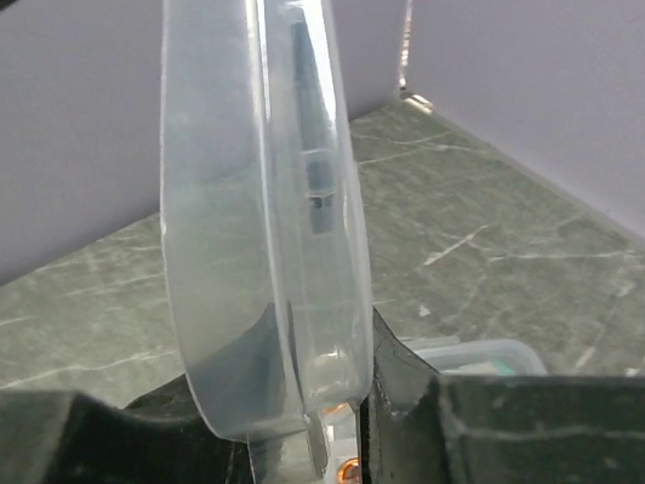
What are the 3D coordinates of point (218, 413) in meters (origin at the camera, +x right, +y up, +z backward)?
(-0.015, -0.024, -0.067)

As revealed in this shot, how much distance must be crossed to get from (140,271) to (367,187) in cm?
30.3

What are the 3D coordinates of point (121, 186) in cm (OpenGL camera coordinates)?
(-24.6, 6.8, -59.6)

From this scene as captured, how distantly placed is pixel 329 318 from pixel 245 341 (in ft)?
0.045

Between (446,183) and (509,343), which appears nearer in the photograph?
(509,343)

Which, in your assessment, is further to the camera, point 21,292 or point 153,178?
point 153,178

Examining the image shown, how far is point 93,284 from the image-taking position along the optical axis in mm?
543

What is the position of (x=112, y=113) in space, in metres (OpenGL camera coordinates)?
(-0.233, 0.142, -0.539)

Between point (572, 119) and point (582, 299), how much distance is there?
23.1 centimetres

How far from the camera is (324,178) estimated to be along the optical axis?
2.97 inches

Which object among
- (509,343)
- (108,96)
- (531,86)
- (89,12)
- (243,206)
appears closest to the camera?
(243,206)

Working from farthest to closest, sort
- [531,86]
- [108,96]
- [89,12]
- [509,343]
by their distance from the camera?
1. [531,86]
2. [108,96]
3. [89,12]
4. [509,343]

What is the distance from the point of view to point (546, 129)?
0.623 m

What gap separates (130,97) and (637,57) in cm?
55.1

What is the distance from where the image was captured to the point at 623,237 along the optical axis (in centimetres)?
56.4

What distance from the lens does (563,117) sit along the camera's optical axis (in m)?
0.595

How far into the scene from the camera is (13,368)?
47.6cm

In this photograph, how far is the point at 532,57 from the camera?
593 mm

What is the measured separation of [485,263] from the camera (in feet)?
1.782

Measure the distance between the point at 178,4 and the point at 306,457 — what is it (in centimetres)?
8.0

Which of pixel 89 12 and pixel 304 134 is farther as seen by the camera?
pixel 89 12

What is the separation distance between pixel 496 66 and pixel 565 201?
0.207 meters

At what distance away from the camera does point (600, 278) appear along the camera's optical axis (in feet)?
1.717
